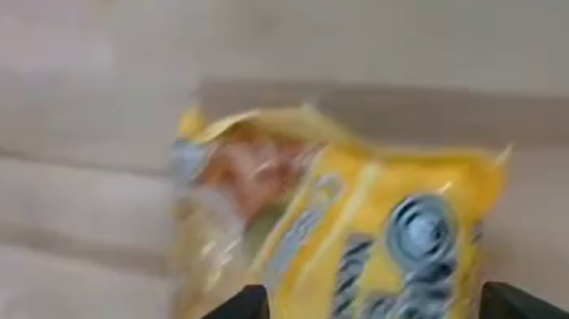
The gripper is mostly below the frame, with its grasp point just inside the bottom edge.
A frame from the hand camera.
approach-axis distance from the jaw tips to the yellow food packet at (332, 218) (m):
0.06
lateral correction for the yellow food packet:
left
